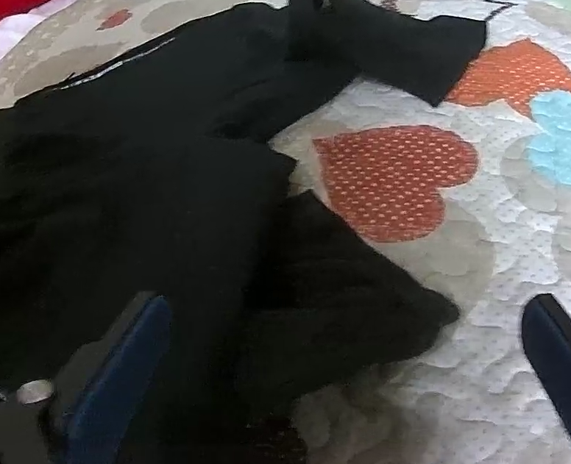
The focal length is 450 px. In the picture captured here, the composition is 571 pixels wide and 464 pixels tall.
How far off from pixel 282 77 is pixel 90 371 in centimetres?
27.8

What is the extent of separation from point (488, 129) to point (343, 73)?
107 mm

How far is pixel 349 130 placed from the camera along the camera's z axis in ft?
0.901

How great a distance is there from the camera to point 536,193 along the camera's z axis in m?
0.222

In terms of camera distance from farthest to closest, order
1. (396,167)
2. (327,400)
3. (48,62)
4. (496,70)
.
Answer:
(48,62) > (496,70) > (396,167) > (327,400)

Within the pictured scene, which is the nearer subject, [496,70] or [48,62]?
[496,70]

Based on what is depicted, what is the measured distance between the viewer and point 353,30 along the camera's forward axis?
270 mm

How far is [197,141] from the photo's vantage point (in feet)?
0.865

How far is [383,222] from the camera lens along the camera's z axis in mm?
230

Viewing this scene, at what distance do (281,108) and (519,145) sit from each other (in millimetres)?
155

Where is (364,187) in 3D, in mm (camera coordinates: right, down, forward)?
(44, -25, 247)

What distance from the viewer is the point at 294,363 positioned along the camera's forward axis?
0.561 feet

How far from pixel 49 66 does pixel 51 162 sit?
227 millimetres

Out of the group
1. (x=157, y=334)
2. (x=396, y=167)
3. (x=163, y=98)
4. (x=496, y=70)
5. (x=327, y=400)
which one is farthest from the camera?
(x=163, y=98)

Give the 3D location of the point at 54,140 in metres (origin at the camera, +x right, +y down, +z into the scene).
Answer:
(-0.178, -0.063, 0.310)

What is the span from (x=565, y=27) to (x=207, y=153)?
13.07 inches

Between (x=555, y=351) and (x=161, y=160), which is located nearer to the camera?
(x=555, y=351)

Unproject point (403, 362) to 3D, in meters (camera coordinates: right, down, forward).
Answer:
(0.049, 0.058, 0.187)

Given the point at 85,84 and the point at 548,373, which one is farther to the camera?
the point at 85,84

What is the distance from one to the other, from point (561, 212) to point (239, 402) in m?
0.187

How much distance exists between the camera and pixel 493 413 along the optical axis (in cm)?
16.2

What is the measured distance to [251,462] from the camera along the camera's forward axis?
0.554 feet

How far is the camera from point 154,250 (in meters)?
0.217
